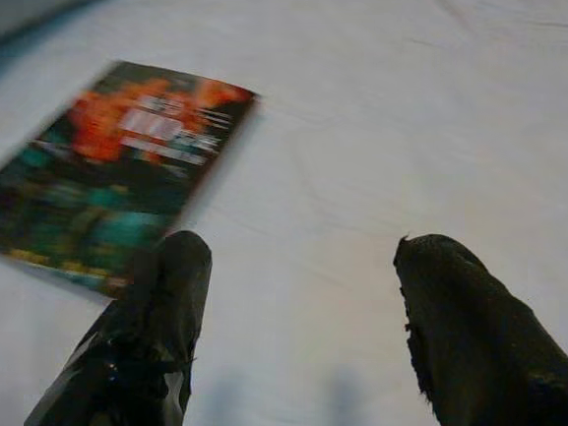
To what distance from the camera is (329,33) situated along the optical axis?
0.416 metres

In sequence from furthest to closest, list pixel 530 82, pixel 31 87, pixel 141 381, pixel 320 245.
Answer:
1. pixel 530 82
2. pixel 31 87
3. pixel 320 245
4. pixel 141 381

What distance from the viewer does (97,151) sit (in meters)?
0.282

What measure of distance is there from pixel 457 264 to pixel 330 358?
154mm

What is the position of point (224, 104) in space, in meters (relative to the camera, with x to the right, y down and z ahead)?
(-0.048, -0.087, 0.320)

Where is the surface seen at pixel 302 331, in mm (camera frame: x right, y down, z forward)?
(11, 68, 227)

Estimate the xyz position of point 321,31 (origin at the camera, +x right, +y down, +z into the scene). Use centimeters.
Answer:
(3.9, -18.8, 41.7)

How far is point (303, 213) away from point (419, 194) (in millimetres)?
90

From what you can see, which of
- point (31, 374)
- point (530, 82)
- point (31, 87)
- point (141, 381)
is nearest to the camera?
point (141, 381)

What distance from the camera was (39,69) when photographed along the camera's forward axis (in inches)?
13.16

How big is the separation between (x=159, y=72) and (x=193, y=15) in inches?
4.51

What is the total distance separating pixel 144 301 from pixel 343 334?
0.176m

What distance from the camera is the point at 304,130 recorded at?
323 millimetres

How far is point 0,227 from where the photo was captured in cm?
24.2

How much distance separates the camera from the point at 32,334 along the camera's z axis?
0.215 metres

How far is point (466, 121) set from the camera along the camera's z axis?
0.351m

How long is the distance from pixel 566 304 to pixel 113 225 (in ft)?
0.945

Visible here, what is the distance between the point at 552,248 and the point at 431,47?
24.5 cm

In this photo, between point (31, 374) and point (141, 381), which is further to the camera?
point (31, 374)

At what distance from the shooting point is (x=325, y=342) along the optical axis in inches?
8.82

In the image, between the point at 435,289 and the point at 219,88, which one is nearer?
the point at 435,289

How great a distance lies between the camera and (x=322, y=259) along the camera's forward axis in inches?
10.05
